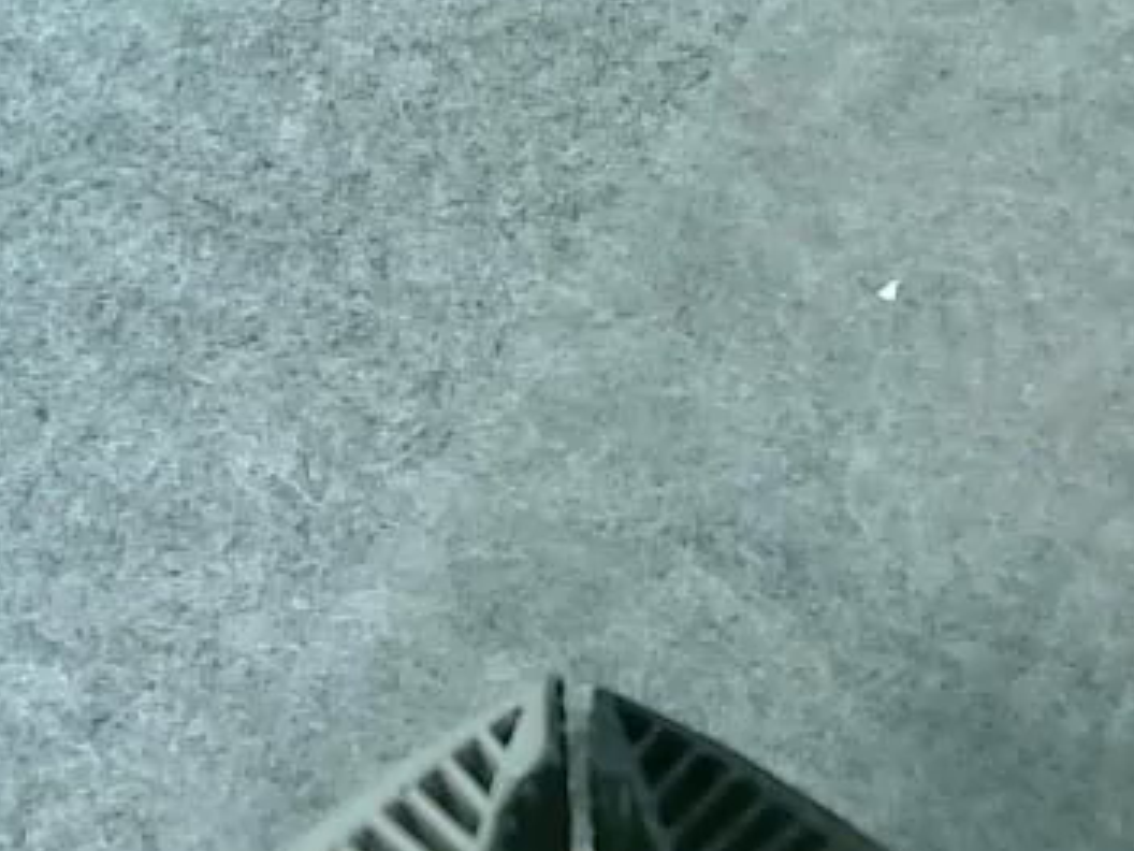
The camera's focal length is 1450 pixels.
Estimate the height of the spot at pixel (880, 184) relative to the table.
~0.0 centimetres.

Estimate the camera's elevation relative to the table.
~17.9 centimetres.

